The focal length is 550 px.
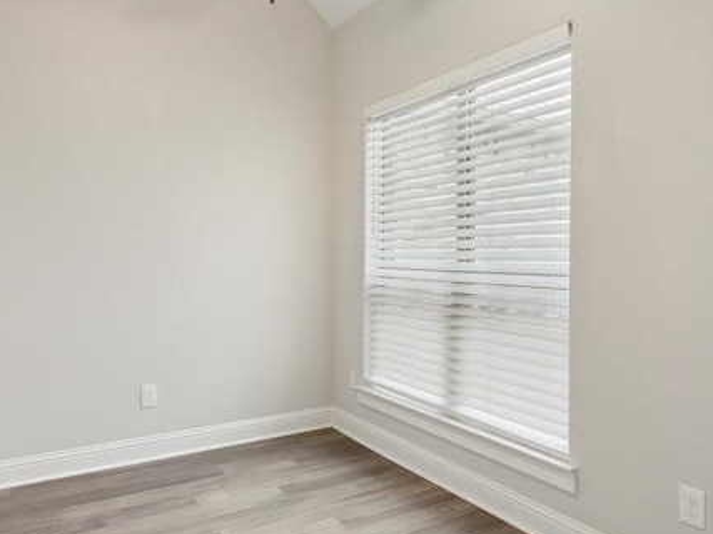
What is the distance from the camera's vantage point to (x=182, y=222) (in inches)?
123

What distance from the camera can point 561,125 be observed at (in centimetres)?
219

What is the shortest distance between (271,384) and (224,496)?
3.01ft

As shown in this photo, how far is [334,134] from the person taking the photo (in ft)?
12.0

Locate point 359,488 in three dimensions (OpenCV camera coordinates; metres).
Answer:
(0.01, 1.09, 2.75)

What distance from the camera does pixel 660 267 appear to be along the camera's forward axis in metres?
1.88

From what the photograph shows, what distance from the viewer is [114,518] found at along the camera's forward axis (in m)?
2.41

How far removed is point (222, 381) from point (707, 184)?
2624mm

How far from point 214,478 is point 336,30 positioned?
2808 millimetres

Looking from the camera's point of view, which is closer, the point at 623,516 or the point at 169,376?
the point at 623,516

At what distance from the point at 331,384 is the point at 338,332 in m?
0.37

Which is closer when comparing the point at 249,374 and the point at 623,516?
the point at 623,516

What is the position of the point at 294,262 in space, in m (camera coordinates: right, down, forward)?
(-0.40, -0.03, 3.55)

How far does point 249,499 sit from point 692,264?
2087mm

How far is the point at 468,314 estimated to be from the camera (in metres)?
2.65

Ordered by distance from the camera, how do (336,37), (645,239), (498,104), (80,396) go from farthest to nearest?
(336,37), (80,396), (498,104), (645,239)

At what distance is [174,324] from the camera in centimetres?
313

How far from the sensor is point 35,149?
2.73 m

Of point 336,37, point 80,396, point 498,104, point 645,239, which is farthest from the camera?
point 336,37

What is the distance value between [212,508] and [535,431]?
1468 mm

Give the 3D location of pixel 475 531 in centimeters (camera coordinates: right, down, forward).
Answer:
(49, 110, 233)

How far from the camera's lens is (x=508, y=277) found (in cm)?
243

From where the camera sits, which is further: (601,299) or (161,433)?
(161,433)
